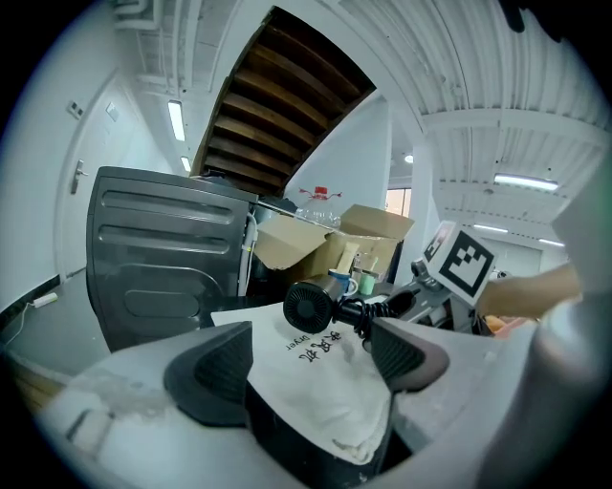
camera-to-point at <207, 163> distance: 144.3 cm
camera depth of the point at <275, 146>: 152.2 cm
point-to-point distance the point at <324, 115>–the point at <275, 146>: 69.7 cm
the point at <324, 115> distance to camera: 133.0 cm
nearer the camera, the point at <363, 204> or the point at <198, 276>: the point at <198, 276>
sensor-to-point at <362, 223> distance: 104.4 cm
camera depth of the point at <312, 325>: 18.2 cm
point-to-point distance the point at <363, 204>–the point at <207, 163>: 192.7 cm
